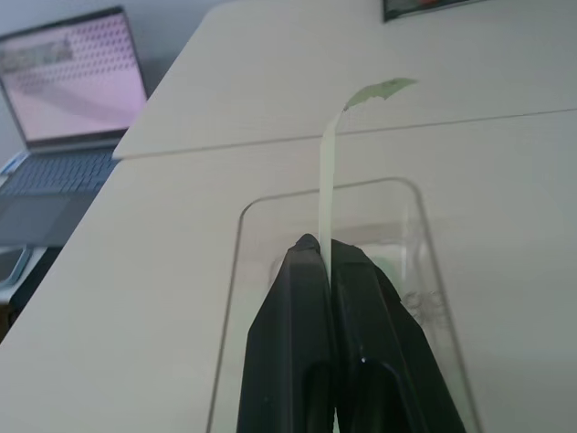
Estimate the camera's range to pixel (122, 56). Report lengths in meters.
0.702
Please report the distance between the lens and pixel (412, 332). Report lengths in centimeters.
6.5
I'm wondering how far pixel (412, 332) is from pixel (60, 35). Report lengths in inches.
35.6
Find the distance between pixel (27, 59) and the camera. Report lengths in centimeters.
77.2
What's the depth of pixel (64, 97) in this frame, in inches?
31.0
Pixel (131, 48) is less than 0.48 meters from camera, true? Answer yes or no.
No
